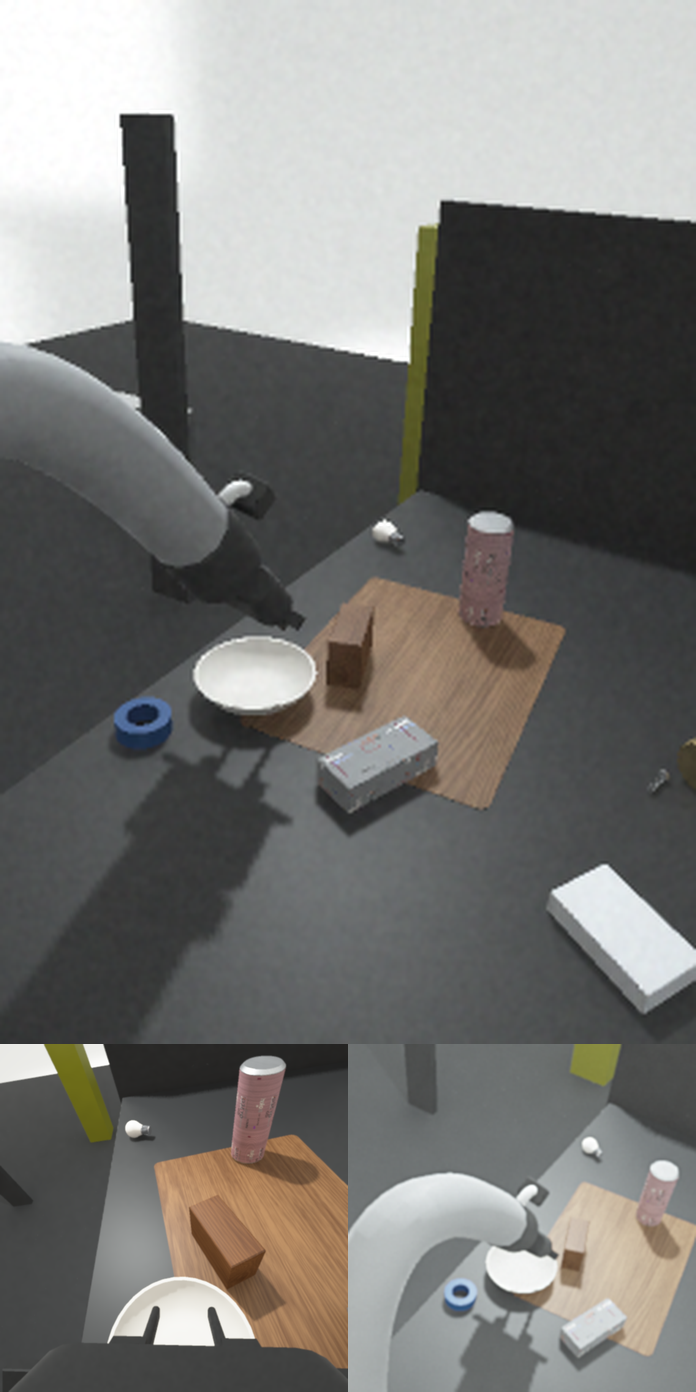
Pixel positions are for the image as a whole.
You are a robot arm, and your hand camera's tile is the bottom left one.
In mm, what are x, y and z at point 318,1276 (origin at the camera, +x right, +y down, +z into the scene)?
(154, 62, 227)

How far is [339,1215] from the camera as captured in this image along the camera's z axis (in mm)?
269

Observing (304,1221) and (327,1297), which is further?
(304,1221)

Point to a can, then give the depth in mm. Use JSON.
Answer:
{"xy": [255, 1106], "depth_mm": 275}

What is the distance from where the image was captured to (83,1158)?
2.09 m

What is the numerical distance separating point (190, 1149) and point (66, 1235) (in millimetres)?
1396

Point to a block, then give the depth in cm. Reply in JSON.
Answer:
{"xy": [225, 1242], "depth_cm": 20.2}

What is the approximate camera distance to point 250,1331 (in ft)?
0.58

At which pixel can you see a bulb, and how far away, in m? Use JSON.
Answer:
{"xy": [137, 1129], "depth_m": 0.419}

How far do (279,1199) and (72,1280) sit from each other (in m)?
1.32

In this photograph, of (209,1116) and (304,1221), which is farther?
(209,1116)

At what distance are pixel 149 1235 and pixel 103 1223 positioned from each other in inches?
2.89

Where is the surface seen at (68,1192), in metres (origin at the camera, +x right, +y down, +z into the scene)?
(-0.892, -0.218, 1.804)

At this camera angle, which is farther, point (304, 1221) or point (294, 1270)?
point (304, 1221)

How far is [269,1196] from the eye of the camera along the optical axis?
302mm

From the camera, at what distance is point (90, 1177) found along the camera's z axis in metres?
1.89

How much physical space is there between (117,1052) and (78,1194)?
1439 mm

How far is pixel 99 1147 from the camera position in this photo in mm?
2168

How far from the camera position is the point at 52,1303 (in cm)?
122.1

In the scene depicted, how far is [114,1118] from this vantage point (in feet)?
8.30
